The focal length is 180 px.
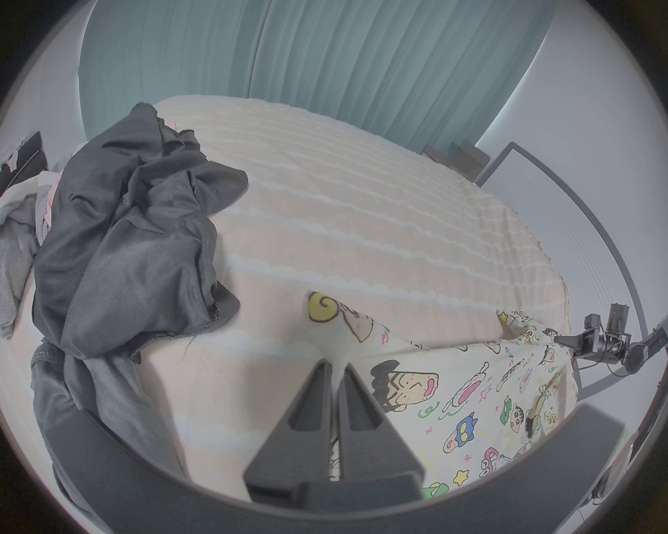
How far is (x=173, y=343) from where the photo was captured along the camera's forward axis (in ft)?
0.364

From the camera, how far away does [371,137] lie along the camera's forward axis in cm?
72.4

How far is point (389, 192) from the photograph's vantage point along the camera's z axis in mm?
390

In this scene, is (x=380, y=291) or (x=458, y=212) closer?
(x=380, y=291)

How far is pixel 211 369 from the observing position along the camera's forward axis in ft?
0.371

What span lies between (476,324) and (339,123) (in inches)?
36.53

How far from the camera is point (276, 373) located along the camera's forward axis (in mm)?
130

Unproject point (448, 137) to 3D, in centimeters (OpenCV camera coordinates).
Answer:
(93.3, -105.7, 111.2)

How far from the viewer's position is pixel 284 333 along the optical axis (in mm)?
151

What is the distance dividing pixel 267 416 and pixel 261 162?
37.1 cm

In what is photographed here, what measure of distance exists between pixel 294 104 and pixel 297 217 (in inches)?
45.96

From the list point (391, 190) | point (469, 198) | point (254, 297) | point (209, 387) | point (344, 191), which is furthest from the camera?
point (469, 198)

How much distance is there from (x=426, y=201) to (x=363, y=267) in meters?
0.357

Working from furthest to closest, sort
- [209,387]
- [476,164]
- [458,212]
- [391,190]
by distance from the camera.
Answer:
[476,164]
[458,212]
[391,190]
[209,387]

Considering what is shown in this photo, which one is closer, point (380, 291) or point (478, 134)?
point (380, 291)

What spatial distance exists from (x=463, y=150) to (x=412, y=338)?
5.447 feet

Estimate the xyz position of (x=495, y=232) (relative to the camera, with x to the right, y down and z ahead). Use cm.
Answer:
(60.5, -13.0, 52.7)

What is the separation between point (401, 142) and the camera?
45.82 inches

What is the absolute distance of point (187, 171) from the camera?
0.146 meters

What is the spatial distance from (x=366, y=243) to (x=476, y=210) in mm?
672

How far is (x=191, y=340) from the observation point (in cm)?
11.9

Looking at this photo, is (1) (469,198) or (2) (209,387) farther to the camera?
(1) (469,198)

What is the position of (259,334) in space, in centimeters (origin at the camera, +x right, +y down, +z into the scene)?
(-6.4, 5.7, 14.3)
